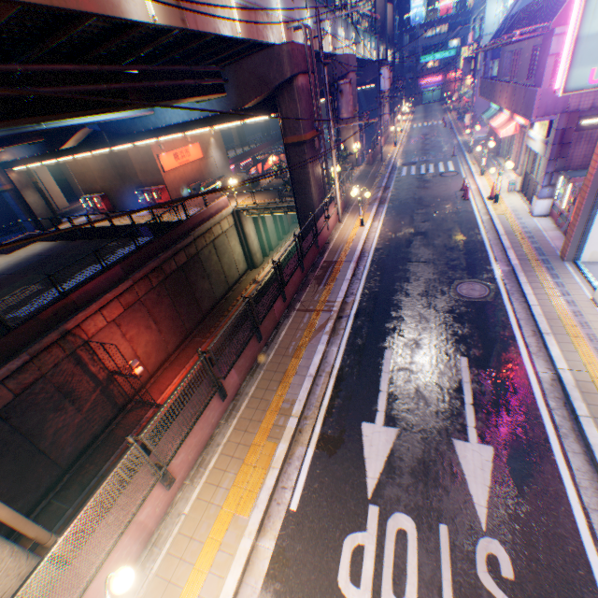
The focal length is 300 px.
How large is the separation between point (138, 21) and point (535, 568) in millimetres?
14649

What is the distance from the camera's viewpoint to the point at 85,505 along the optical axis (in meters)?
4.71

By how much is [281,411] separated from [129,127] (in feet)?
71.8

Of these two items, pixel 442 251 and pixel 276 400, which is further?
pixel 442 251

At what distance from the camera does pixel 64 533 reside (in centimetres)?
443

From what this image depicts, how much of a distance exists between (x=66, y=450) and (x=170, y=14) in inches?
722

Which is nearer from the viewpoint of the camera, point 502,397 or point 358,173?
point 502,397

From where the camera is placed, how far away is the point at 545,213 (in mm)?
14469

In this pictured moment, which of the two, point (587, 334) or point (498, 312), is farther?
point (498, 312)

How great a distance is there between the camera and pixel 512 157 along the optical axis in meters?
20.6

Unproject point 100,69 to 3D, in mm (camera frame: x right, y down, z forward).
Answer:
(-6667, -7702, 10039)

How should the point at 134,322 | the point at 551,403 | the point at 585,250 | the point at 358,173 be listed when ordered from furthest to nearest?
1. the point at 358,173
2. the point at 134,322
3. the point at 585,250
4. the point at 551,403

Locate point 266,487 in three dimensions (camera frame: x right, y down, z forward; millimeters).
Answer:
(-713, 4167, 6617)

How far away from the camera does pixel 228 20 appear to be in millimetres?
6398

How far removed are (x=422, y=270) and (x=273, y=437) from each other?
9.44m

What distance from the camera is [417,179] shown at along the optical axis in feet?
79.3

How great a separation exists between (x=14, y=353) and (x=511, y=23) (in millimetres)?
33104

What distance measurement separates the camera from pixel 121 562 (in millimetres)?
5551

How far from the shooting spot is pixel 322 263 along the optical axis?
14867 mm

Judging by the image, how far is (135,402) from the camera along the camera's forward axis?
17781 mm

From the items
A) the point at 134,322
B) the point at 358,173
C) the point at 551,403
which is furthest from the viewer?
the point at 358,173

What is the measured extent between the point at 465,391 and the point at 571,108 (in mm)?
12992

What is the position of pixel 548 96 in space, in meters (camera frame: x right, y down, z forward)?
(10.27, -8.31, 12.28)
